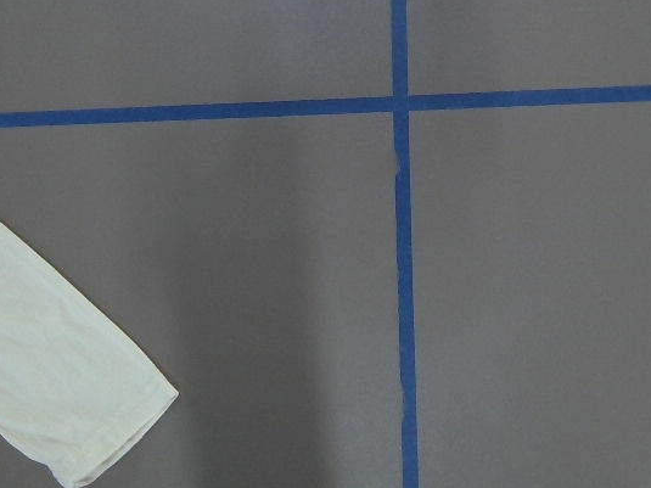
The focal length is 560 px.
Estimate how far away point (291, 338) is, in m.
0.365
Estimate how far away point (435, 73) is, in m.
0.361
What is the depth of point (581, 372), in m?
0.353
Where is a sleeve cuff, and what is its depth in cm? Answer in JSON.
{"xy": [121, 428], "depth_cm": 37.1}
